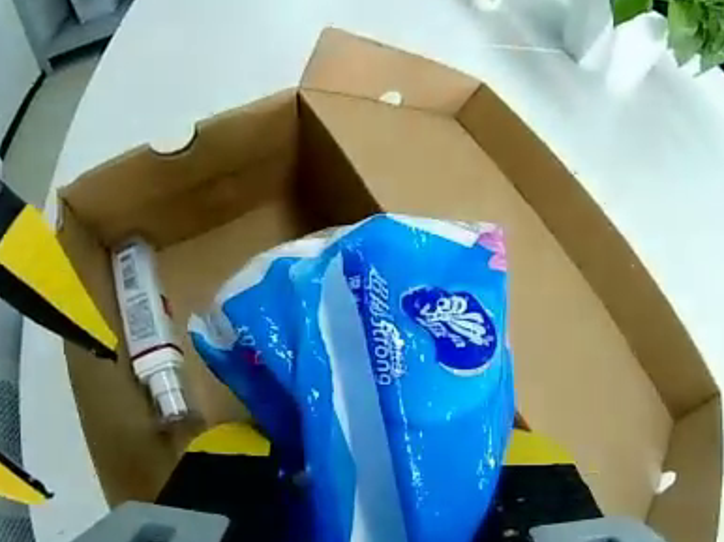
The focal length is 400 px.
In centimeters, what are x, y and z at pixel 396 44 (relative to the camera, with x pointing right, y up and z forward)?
(3.7, 25.2, 38.9)

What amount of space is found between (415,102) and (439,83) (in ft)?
0.078

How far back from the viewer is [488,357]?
7.3 cm

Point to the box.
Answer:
(573, 261)

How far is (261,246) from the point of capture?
0.845 feet

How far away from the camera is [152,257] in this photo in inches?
9.08

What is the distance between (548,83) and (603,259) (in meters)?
0.259

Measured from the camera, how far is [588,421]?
0.500 ft

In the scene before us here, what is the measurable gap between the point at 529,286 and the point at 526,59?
34.8 cm

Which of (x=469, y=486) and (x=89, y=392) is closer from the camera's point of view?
(x=469, y=486)

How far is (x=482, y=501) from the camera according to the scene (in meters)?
0.065

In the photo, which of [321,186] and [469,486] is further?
[321,186]

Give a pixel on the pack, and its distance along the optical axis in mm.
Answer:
[392, 374], 68 mm

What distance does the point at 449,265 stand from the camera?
84mm

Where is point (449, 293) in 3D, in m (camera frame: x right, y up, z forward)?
(0.017, -0.005, 0.078)

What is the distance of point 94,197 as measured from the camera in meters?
0.186

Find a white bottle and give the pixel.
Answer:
(145, 325)

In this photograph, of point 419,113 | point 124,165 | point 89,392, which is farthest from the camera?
point 419,113

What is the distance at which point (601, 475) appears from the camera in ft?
0.436

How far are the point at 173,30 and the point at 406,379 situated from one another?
524mm
